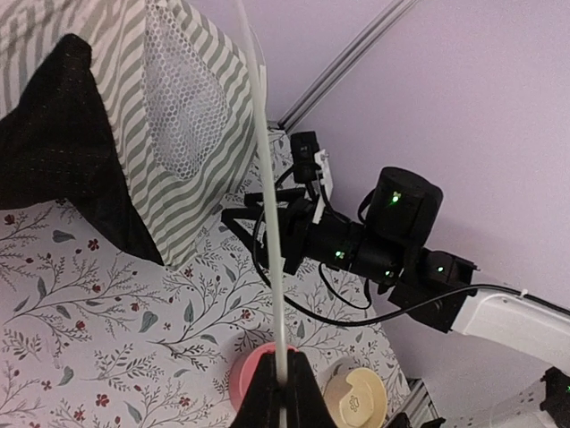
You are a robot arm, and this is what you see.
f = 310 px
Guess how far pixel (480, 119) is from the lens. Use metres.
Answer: ~0.476 m
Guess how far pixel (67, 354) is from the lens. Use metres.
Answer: ~0.267 m
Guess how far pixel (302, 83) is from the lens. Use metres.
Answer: ~0.686 m
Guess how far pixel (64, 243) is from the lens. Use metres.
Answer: ~0.327 m
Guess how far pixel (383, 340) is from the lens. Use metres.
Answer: ~0.596 m
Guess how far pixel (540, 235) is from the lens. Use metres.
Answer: ~0.417 m
